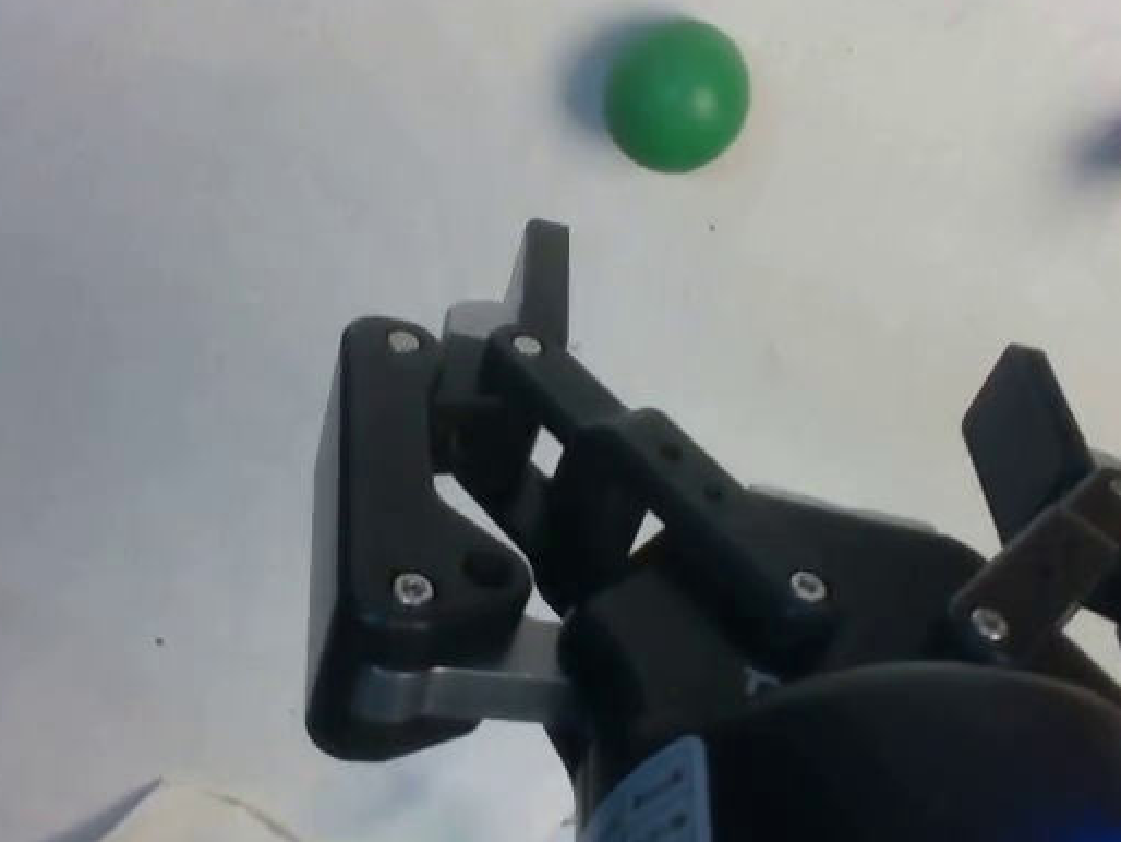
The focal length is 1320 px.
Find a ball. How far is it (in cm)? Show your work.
Pixel: (677, 90)
Edge pixels: (607, 78), (747, 113)
Apparent span = sqrt((747 - 607)^2 + (113 - 78)^2) = 144 px
Actual span ≈ 4.2 cm
Depth = focal length * actual span / apparent span = 1320 * 4.2 / 144 = 38.5 cm
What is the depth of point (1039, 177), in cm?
44.8
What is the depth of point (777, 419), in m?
0.51
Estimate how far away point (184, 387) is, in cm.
47.6
